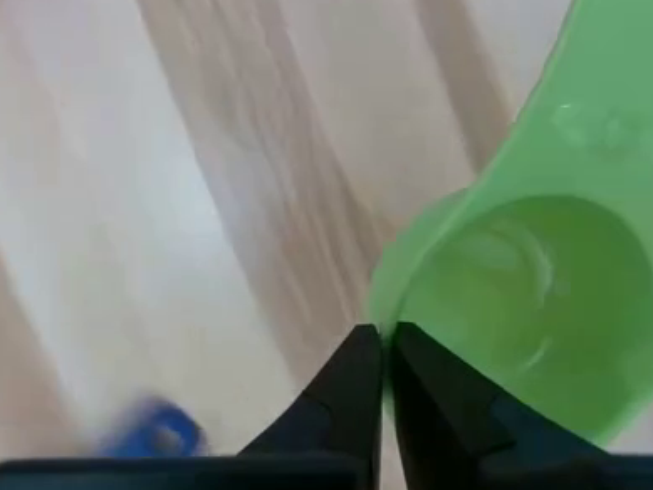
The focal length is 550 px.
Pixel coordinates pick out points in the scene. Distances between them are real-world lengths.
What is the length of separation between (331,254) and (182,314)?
0.193 feet

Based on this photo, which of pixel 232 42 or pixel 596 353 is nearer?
pixel 596 353

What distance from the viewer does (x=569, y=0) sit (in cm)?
17.8

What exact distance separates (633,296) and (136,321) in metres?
0.161

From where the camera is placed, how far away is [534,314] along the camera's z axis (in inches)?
5.27

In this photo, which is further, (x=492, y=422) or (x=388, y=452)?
(x=388, y=452)

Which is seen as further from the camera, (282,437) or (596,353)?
(596,353)

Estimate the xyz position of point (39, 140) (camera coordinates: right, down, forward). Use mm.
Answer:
(-102, -37, 195)

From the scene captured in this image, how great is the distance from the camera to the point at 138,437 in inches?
8.00

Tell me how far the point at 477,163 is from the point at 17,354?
0.598 ft

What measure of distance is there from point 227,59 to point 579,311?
5.40 inches

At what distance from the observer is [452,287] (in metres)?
0.128

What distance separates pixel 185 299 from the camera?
198 mm

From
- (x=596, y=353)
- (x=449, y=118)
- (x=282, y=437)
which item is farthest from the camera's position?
(x=449, y=118)

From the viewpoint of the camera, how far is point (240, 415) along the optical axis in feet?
0.660

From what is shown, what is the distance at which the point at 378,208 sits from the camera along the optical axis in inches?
7.49

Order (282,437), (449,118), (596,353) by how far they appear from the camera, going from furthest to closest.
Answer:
(449,118), (596,353), (282,437)

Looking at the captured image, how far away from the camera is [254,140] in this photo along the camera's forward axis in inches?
7.49

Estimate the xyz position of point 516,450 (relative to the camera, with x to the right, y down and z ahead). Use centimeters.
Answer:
(2.1, 2.2, 5.8)

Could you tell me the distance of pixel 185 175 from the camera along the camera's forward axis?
193 millimetres

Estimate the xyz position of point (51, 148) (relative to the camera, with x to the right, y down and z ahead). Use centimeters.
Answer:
(-9.8, -3.4, 19.5)

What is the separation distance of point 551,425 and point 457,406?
0.45 inches

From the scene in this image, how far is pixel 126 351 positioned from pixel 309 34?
0.430ft
